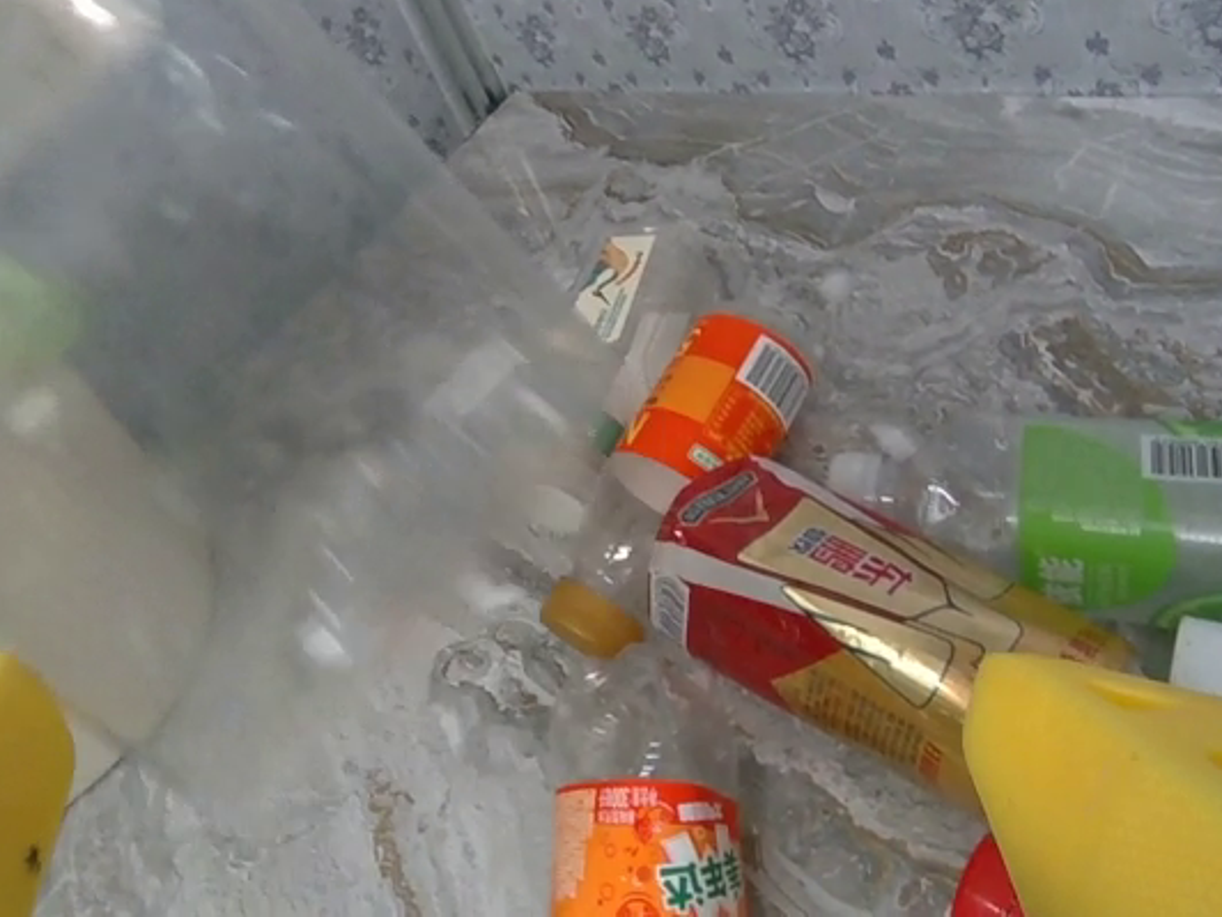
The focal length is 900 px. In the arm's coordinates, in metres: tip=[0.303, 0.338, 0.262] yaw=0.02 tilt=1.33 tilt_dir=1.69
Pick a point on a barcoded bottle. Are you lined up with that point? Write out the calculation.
Barcoded bottle: pixel (1119, 515)
Where the gripper would land, going straight down: below the image
Error right in the image: about 0.119 m
Error up in the image: about 0.125 m
Image right, in the arm's axes = (cos(yaw), sin(yaw)) = (cos(0.02), sin(0.02)) = (1.000, 0.020)
Image up, in the arm's axes = (-sin(yaw), cos(yaw)) = (-0.020, 1.000)
Move = error right * image right + error up * image up = 0.119 * (1.000, 0.020) + 0.125 * (-0.020, 1.000) = (0.116, 0.127) m
Target = tip + move = (0.303, 0.338) + (0.116, 0.127) = (0.419, 0.465) m
Length of the move = sqrt(0.116^2 + 0.127^2) = 0.172 m
Lined up (within 0.02 m)? 0.172 >= 0.02, so no
